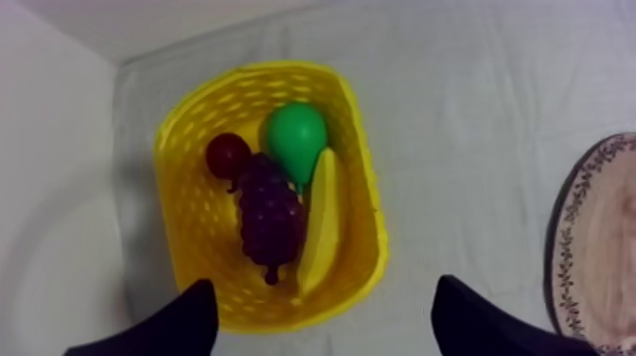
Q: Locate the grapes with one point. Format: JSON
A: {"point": [269, 218]}
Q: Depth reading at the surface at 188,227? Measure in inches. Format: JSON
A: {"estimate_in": 13.2}
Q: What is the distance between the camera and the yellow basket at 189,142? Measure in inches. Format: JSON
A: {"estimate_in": 13.8}
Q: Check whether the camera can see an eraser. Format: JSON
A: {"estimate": false}
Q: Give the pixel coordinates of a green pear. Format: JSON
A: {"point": [296, 137]}
